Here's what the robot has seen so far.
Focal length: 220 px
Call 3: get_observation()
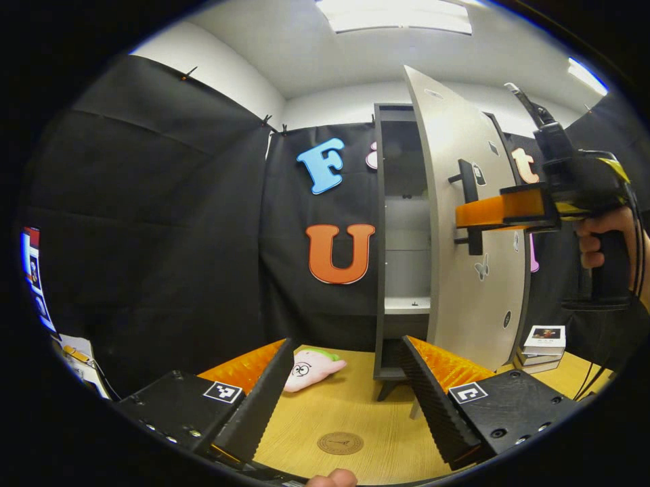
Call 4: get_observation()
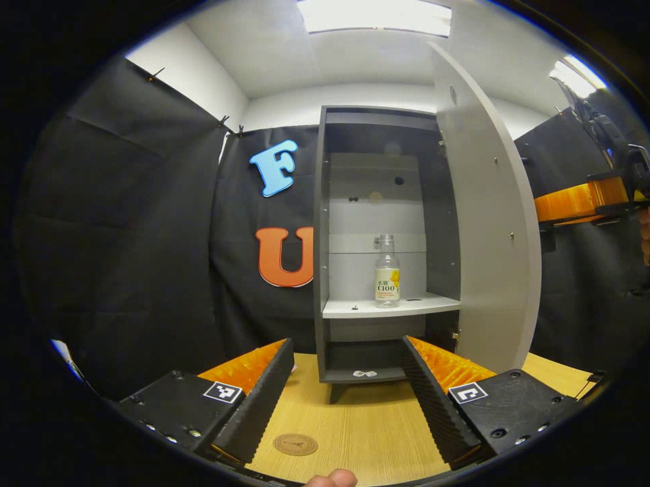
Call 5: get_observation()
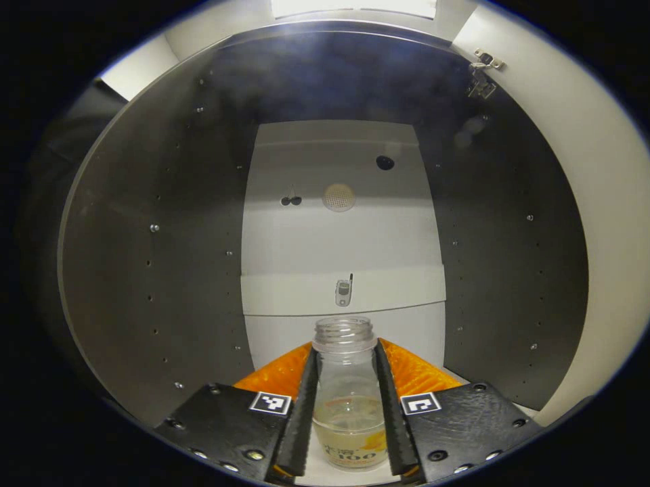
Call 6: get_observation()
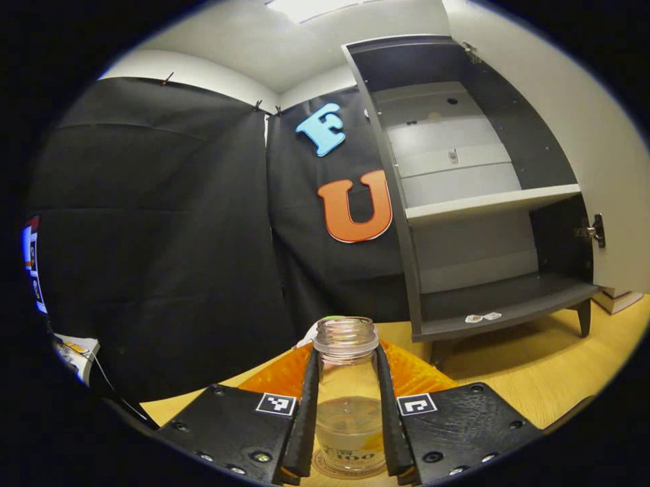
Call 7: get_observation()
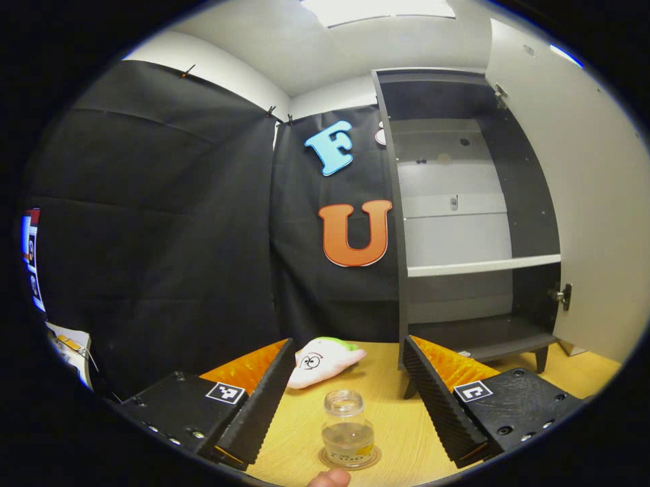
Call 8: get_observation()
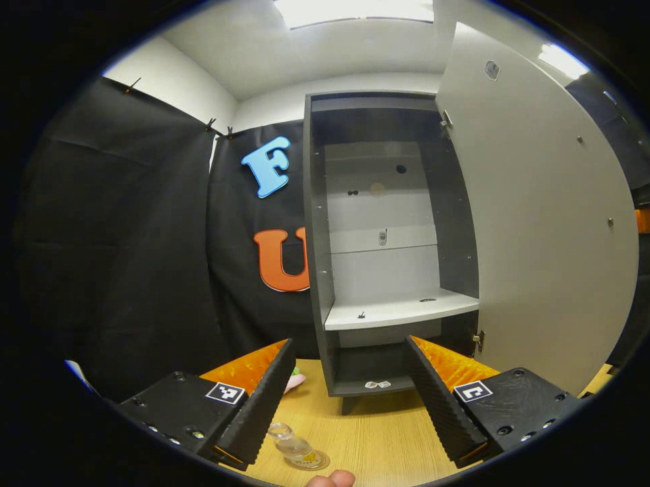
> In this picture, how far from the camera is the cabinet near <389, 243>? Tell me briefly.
Looks like 24.9in.
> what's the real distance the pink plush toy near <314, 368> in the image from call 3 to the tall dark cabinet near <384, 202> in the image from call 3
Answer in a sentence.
The distance is about 22.1in.
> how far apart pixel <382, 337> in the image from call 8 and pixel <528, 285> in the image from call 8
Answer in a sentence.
My estimate is 19.2in.
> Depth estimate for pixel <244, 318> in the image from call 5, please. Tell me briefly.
About 12.2in from the camera.
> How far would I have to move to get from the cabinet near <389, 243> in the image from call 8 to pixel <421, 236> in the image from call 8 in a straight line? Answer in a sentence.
They're about 4.2in apart.
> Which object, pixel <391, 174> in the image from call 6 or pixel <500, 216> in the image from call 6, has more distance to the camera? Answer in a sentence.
It's pixel <500, 216> in the image from call 6.
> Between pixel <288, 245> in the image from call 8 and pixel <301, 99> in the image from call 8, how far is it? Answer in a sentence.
It comes to 61.7in.
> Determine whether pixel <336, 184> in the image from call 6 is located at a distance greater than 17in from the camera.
yes
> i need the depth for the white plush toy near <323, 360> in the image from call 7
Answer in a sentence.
It's about 18.3in away.
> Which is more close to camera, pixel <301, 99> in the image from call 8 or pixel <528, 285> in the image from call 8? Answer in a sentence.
It's pixel <528, 285> in the image from call 8.
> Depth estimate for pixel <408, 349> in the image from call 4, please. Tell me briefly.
4.8in.
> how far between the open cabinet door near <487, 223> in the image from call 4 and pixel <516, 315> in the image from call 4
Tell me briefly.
Looks like 8.2in.
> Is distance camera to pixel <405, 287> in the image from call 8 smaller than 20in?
no
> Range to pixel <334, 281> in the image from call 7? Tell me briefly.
Looks like 33.3in.
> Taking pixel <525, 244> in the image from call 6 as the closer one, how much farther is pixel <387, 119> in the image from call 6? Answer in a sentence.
Pixel <387, 119> in the image from call 6 is farther by 7.8in.
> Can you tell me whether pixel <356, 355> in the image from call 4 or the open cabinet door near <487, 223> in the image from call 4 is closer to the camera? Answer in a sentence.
The open cabinet door near <487, 223> in the image from call 4 is closer.
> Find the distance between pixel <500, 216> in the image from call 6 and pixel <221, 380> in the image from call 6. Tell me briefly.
45.4in
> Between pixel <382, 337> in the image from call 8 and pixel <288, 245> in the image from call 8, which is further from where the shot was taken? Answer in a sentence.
Pixel <288, 245> in the image from call 8, it's more distant.
